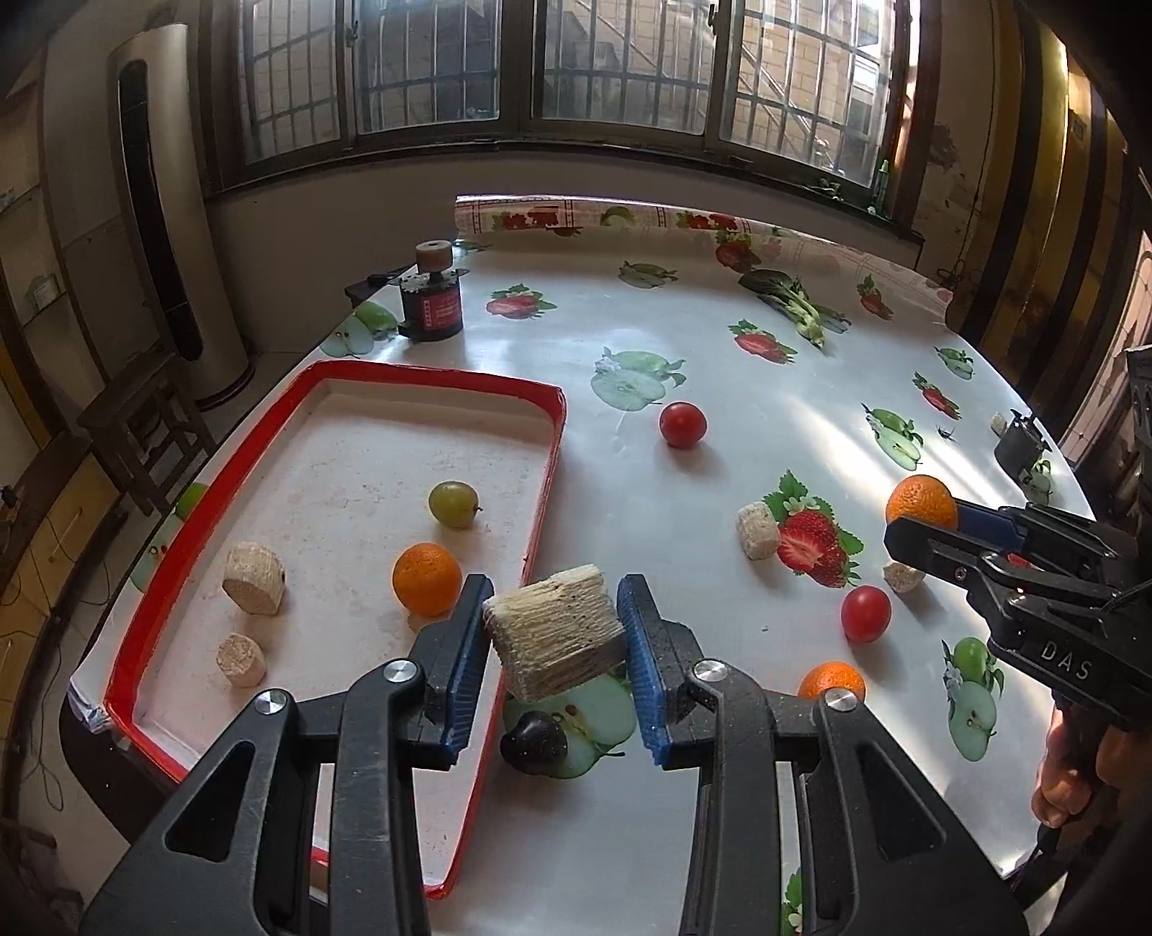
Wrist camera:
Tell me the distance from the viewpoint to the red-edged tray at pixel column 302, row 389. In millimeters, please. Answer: roughly 303 mm
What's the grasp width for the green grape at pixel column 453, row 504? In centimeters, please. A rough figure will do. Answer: roughly 3 cm
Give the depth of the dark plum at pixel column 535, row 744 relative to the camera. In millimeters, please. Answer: roughly 154 mm
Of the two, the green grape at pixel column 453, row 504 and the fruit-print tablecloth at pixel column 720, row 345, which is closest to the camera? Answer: the green grape
